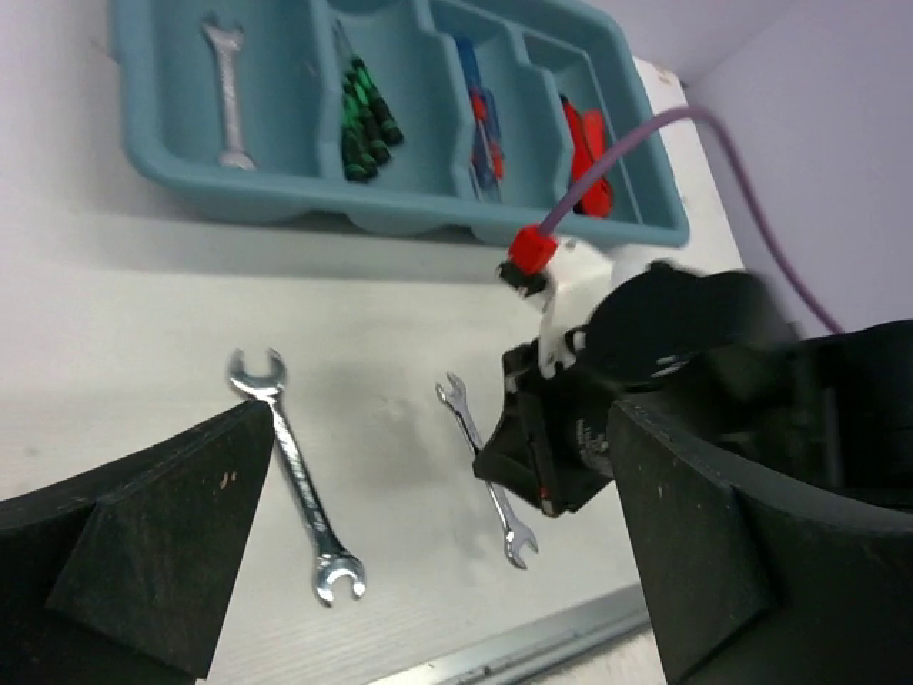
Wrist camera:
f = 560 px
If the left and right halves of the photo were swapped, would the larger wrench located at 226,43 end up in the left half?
no
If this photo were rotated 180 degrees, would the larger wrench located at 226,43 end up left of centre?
no
